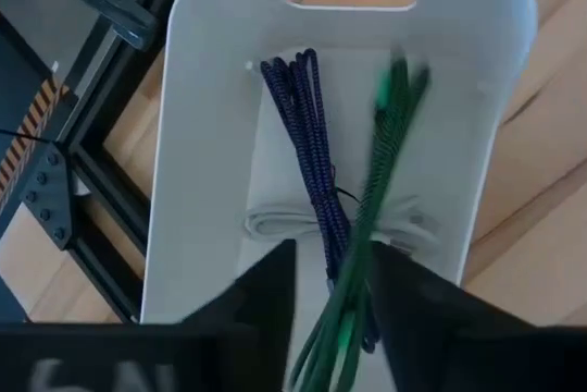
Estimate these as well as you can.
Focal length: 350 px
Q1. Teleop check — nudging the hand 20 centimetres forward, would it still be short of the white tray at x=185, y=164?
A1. no

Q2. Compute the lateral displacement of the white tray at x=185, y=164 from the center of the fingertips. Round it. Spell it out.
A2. seven centimetres to the left

